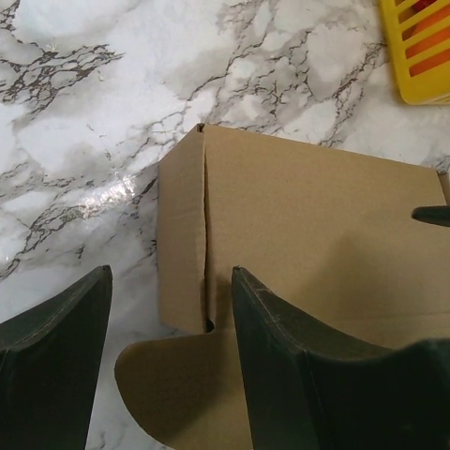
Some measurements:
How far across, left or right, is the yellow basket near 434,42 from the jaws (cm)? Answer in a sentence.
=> With respect to the gripper tips, the lateral displacement of the yellow basket near 434,42 is 18.4 cm to the right.
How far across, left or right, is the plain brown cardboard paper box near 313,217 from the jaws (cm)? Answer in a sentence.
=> With respect to the gripper tips, the lateral displacement of the plain brown cardboard paper box near 313,217 is 6.9 cm to the right.
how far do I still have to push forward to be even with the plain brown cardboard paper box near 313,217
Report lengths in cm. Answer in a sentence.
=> The fingertips would come level with the plain brown cardboard paper box near 313,217 after a forward move of 3.9 cm.
